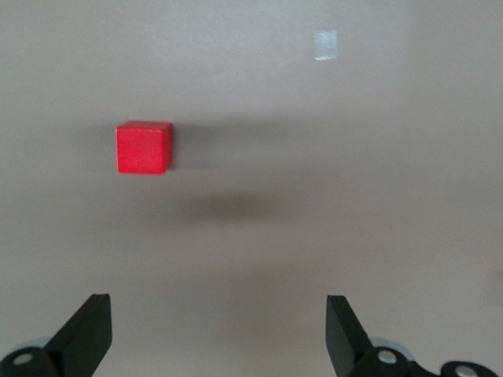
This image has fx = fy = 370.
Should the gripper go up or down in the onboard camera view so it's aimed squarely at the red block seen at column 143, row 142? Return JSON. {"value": "up"}
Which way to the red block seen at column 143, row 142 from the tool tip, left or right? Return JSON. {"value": "left"}
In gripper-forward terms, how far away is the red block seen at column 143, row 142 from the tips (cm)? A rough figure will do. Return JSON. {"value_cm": 22}
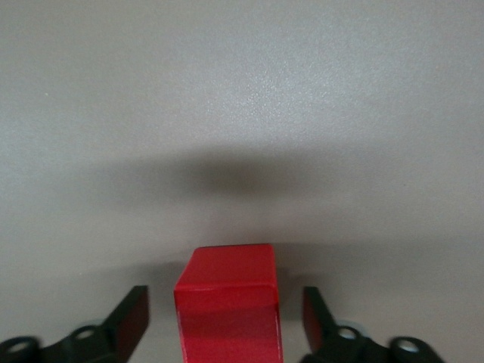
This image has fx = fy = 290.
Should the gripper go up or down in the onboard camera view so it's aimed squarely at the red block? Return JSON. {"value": "up"}
